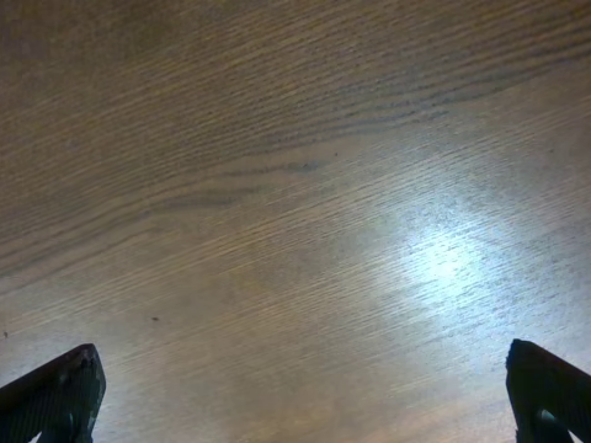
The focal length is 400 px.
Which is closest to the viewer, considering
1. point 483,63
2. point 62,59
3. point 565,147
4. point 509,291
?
point 62,59

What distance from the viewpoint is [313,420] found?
0.983ft

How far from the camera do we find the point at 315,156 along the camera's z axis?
0.221 metres

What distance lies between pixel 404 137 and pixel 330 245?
2.99 inches

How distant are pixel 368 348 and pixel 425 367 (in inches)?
1.91

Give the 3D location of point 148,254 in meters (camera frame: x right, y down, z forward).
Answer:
(-0.086, 0.019, 0.233)

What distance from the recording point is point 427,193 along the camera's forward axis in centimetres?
23.7

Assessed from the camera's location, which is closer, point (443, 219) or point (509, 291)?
point (443, 219)

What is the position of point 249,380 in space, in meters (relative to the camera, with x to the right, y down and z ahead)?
(-0.032, 0.111, 0.278)

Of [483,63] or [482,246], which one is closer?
[483,63]

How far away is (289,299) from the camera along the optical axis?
0.255 metres

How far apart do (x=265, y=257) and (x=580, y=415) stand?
18.8cm

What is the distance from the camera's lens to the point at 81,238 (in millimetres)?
225

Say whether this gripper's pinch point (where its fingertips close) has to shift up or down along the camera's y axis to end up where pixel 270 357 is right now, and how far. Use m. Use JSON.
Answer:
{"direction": "down", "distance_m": 0.058}

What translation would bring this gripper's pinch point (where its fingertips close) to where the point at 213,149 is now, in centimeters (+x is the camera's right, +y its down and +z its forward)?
(-4.3, -7.3, 11.8)

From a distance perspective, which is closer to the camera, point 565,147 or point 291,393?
point 565,147

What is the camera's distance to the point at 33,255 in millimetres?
226

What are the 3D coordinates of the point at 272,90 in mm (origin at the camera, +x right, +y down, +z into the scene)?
(-12, -67, 205)

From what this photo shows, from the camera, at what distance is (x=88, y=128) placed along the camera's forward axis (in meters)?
0.202

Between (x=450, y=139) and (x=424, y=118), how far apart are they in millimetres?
21

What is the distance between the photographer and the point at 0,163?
0.204 meters

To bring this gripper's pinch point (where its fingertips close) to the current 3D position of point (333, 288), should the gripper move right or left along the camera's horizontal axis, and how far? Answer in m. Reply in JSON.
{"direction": "right", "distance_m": 0.024}

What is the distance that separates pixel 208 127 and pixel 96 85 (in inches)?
2.25

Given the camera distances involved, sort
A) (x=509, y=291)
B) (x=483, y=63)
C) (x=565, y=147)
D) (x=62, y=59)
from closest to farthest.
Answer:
(x=62, y=59), (x=483, y=63), (x=565, y=147), (x=509, y=291)

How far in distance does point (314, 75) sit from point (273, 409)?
23.0 cm

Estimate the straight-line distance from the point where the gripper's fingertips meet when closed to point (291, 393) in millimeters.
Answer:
211

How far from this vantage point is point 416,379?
0.295 metres
